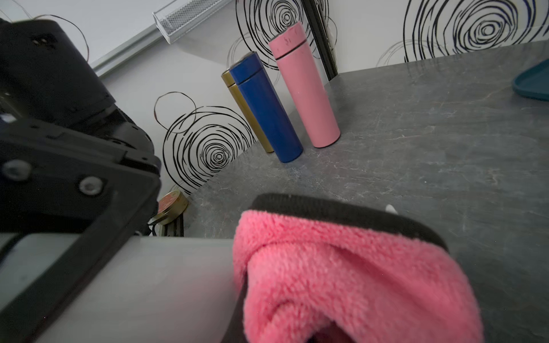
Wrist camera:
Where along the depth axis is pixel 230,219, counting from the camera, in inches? approx. 16.2 in
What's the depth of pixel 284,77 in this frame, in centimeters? approx. 36.3 cm
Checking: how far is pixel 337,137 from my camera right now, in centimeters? approx. 41.0 cm
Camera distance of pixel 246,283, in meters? approx. 0.069 m
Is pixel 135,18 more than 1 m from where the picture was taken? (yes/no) no
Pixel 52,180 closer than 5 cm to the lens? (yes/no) no
